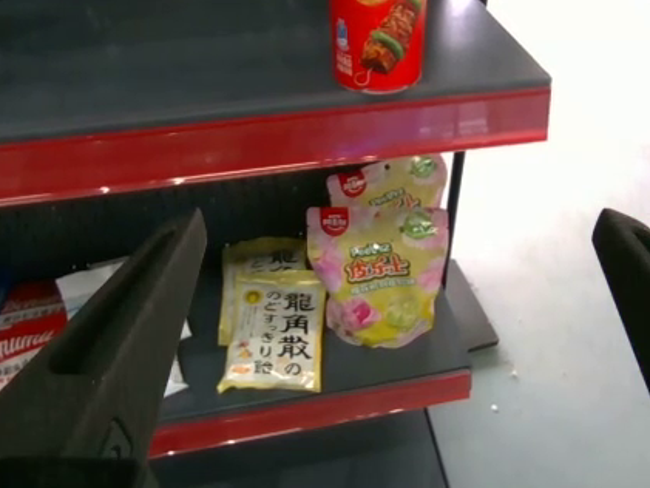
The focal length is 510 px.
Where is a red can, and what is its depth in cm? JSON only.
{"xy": [379, 23], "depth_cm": 32.5}
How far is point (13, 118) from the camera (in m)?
0.348
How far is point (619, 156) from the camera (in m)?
1.849
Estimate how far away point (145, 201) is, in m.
0.787
